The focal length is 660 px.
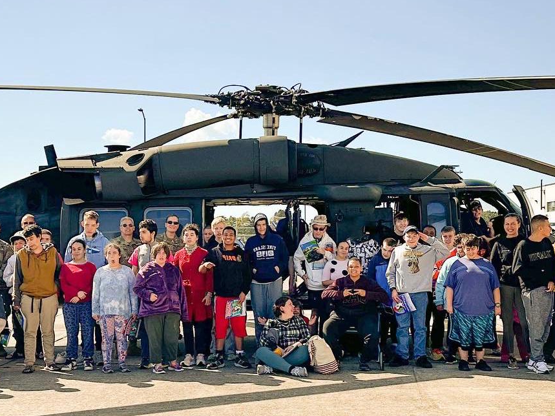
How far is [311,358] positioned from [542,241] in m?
3.02

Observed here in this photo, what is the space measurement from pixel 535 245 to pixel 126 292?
15.7ft

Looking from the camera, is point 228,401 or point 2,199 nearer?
point 228,401

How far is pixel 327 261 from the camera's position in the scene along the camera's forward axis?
27.9ft

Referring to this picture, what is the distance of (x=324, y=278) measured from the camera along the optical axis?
849 centimetres

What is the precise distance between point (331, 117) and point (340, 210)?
4.40 ft

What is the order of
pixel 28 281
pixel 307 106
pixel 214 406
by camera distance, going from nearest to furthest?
pixel 214 406
pixel 28 281
pixel 307 106

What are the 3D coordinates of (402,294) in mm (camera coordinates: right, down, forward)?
(1514, 1046, 8157)

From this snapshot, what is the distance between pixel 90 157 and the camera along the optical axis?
1025 centimetres

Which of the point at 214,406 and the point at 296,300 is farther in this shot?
the point at 296,300

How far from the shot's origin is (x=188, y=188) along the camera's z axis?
976 cm

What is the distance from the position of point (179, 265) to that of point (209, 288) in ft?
1.56

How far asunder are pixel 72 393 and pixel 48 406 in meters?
0.54

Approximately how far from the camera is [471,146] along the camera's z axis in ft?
31.2

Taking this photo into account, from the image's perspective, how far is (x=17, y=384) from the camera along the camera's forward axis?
275 inches

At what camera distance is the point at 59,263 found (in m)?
7.84

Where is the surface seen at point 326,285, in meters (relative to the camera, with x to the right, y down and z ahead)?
(0.62, 0.98, 8.44)

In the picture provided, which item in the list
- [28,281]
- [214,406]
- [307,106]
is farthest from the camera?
[307,106]

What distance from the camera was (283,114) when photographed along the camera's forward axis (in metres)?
9.75

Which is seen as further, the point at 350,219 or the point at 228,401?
the point at 350,219

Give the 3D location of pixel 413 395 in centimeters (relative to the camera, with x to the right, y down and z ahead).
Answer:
(131, 180, 647)

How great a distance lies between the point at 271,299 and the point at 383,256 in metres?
1.56

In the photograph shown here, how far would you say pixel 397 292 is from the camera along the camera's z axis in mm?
8177
